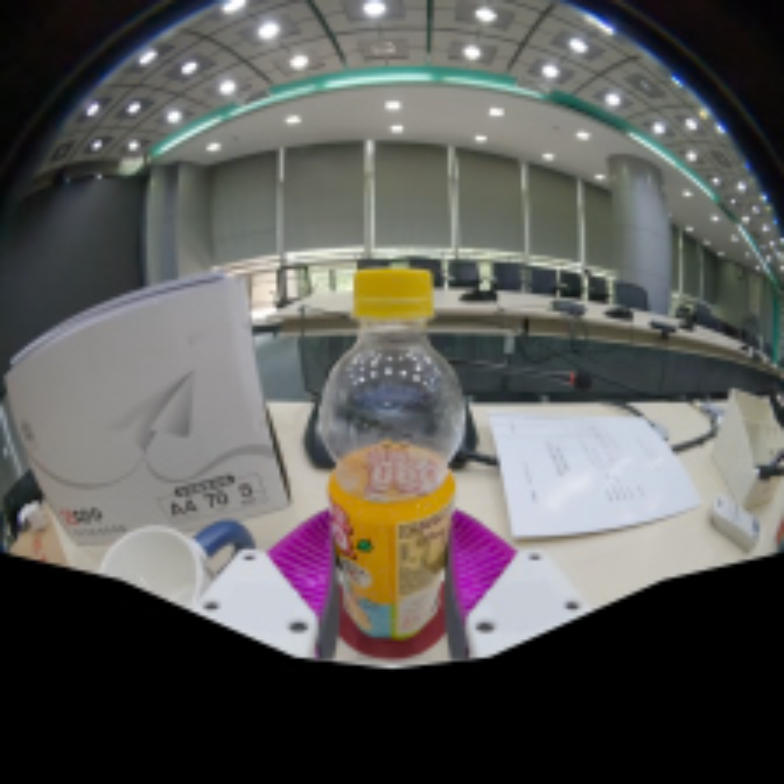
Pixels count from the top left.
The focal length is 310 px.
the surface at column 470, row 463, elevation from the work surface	0 cm.
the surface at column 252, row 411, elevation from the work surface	12 cm.
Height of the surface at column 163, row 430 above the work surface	12 cm.
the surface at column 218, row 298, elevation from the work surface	21 cm.
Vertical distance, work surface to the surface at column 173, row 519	3 cm.
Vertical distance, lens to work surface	22 cm.
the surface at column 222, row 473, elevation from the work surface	7 cm.
